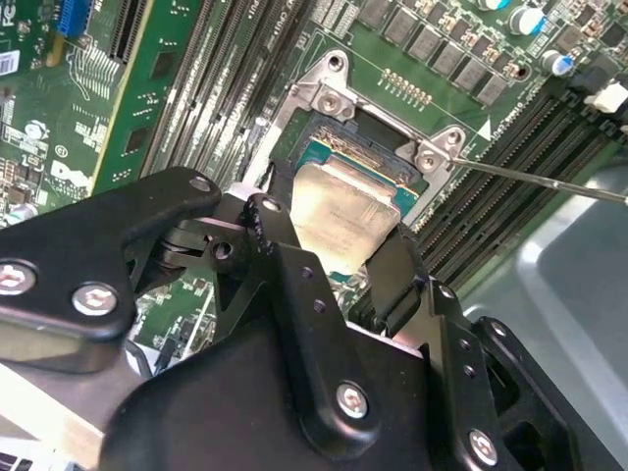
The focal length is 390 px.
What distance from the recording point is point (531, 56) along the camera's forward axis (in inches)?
5.51

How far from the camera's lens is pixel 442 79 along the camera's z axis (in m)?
0.145

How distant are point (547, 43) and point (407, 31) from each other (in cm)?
5.2

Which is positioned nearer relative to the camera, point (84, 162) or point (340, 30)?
point (340, 30)

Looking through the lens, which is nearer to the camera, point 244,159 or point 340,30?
point 340,30

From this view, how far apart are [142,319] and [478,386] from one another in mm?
189

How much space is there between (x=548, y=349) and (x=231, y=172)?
0.147m

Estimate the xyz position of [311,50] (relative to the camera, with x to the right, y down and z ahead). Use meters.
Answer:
(0.000, -0.066, 0.140)

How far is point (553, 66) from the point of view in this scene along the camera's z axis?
13.4 centimetres

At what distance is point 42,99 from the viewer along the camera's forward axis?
0.151 metres

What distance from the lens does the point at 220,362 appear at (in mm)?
64

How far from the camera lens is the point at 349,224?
0.480 feet

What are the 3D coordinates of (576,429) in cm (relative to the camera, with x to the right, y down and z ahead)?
(5.9, 4.4, 8.6)

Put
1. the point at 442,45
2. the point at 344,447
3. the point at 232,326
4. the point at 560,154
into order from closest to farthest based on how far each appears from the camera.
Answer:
the point at 344,447 → the point at 232,326 → the point at 442,45 → the point at 560,154

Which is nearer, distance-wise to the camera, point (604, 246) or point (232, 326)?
point (232, 326)

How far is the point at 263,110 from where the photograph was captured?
15.1cm

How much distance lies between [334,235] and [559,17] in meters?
0.109

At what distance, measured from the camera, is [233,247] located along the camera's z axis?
0.105m

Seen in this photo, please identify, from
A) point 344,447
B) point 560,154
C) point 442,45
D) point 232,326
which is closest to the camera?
point 344,447

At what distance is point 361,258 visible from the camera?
0.510 ft

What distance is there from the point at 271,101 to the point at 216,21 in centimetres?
3.3

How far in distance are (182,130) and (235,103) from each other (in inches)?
0.97

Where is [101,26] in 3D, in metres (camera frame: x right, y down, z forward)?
(-0.075, -0.074, 0.137)
